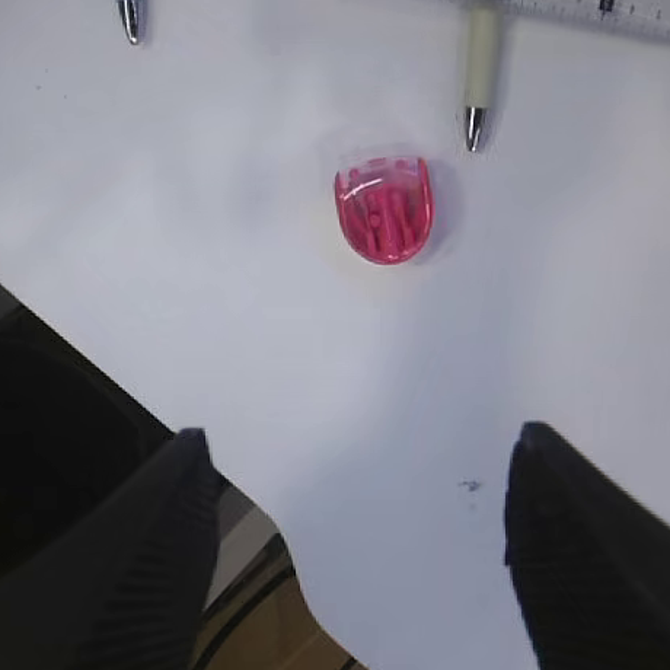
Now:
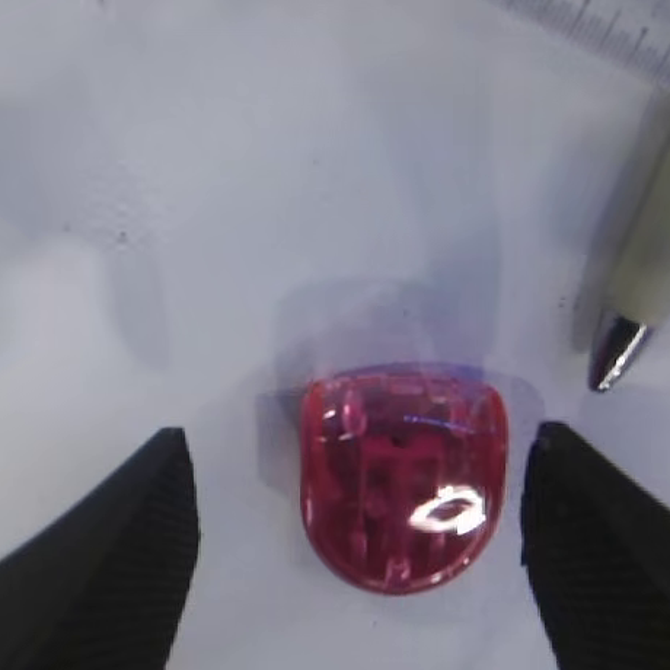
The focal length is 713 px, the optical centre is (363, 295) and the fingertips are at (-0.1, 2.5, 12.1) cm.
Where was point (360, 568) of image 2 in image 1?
[375, 254]
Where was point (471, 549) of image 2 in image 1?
[425, 232]
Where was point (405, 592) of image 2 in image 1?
[397, 259]
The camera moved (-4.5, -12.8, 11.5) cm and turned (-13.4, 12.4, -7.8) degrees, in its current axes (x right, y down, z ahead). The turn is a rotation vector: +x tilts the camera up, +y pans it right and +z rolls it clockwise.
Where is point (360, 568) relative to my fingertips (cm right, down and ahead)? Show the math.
Match in image 1: (375, 254)
Lens distortion: small
Corrected for the turn = (375, 254) rotated by (13.4, -12.4, 7.8) degrees = (233, 70)
Disparity in y = 70 − 568 = -498 px
Pixels from centre = 70 − 295 = -225 px
Depth = (focal length × move down − pixels from centre × move ahead) / disparity = (713 × (-12.8) − (-225) × 11.5) / (-498) = (-9126.4 − (-2587.5)) / (-498) = -6538.9 / (-498) = 13.1 cm
Right of the camera = (x − centre x) × depth / focal length = (360 − 363) × 13.1 / 713 = -0.1 cm
Down from the camera = (y − centre y) × depth / focal length = (568 − 295) × 13.1 / 713 = 5.0 cm
Offset = (right, down, depth) − fingertips = (-0.1, 5.0, 13.1) − (-0.1, 2.5, 12.1) = (0.0, 2.5, 1.0) cm
Between the fingers? no
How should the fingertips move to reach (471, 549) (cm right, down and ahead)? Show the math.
Match in image 1: (425, 232)
Lens distortion: small
Corrected for the turn = (425, 232) rotated by (13.4, -12.4, 7.8) degrees = (289, 55)
Disparity in y = 55 − 549 = -494 px
Pixels from centre = 55 − 295 = -240 px
Depth = (focal length × move down − pixels from centre × move ahead) / disparity = (713 × (-12.8) − (-240) × 11.5) / (-494) = (-9126.4 − (-2760)) / (-494) = -6366.4 / (-494) = 12.9 cm
Right of the camera = (x − centre x) × depth / focal length = (471 − 363) × 12.9 / 713 = 2.0 cm
Down from the camera = (y − centre y) × depth / focal length = (549 − 295) × 12.9 / 713 = 4.6 cm
Offset = (right, down, depth) − fingertips = (2.0, 4.6, 12.9) − (-0.1, 2.5, 12.1) = (2.1, 2.1, 0.8) cm
Between the fingers? no
